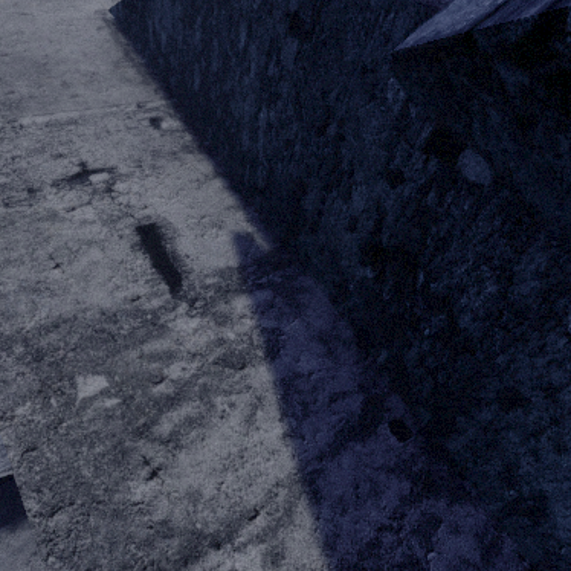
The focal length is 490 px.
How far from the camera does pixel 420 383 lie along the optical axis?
3.54 metres

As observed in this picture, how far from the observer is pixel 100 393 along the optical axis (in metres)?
3.37

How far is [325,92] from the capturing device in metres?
3.33

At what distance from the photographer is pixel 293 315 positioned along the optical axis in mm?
4061

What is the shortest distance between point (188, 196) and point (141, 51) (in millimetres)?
2589

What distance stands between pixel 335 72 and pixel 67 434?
2.86 meters

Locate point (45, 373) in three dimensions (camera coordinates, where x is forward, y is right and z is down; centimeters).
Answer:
(339, -155, 56)

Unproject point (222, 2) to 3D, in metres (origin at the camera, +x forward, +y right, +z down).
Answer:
(4.08, -0.53, -2.42)

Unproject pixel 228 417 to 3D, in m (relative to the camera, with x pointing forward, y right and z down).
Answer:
(3.43, -0.37, 0.88)

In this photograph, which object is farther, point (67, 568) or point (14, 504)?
point (14, 504)

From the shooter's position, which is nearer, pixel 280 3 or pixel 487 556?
pixel 487 556

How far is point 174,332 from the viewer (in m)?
3.75

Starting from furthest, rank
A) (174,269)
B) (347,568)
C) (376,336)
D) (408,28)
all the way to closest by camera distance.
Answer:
(174,269) → (376,336) → (347,568) → (408,28)

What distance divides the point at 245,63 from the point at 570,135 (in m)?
3.18

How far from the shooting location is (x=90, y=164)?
4.67m

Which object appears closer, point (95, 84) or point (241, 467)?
point (241, 467)

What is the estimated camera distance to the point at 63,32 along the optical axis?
19.6 ft

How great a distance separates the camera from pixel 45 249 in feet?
13.1

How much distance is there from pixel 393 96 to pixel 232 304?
204cm

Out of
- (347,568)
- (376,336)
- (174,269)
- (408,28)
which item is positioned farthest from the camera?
(174,269)

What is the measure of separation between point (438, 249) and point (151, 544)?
236 cm

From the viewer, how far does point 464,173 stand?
2.58 metres

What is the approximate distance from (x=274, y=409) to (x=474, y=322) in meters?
1.51
